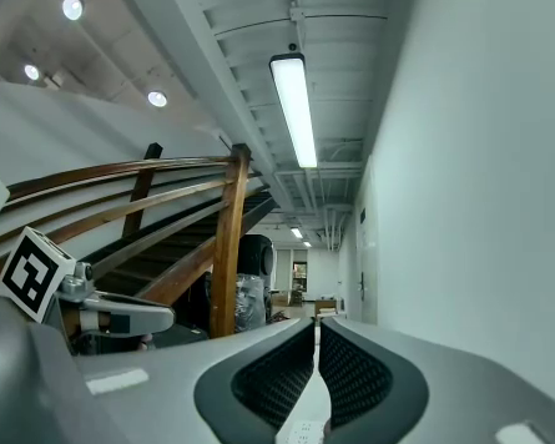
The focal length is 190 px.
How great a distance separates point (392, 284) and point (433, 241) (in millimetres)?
525

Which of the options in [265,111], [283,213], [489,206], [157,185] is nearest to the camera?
[489,206]

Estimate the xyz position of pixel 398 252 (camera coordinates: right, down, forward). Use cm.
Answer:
(62.7, 16.1, 84.8)

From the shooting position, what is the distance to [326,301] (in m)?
4.16

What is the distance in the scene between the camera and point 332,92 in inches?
52.87

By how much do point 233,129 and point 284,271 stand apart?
318.5 cm

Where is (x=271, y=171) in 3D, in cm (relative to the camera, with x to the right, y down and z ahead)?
(-8.6, -61.8, 230.5)

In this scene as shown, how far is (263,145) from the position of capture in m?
2.03

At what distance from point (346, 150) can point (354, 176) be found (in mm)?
329

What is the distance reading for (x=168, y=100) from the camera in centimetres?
232.2

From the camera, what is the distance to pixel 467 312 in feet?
0.98

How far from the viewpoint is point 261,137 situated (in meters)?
1.96

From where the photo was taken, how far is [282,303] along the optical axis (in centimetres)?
412.4

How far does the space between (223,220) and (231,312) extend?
0.78m

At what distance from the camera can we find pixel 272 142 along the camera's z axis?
2092mm

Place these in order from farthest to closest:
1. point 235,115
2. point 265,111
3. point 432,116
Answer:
1. point 265,111
2. point 235,115
3. point 432,116

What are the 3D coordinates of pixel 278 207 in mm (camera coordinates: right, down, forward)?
(18, -256, 3383)

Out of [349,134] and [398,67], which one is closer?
[398,67]

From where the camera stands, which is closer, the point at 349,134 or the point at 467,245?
the point at 467,245

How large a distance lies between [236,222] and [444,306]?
5.078ft

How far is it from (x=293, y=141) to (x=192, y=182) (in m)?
2.22

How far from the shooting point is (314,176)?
2.24 m

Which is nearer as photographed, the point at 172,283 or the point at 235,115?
the point at 172,283
